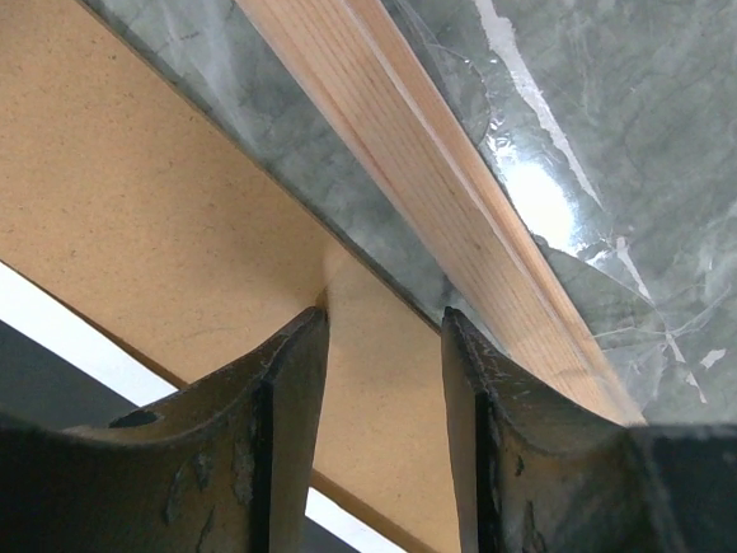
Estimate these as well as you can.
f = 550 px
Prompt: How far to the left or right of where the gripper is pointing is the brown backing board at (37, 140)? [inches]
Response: For the fingers to line up with the brown backing board at (37, 140), the hand should shift 3.0 inches to the left.

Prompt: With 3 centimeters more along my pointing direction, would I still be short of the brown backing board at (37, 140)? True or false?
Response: false

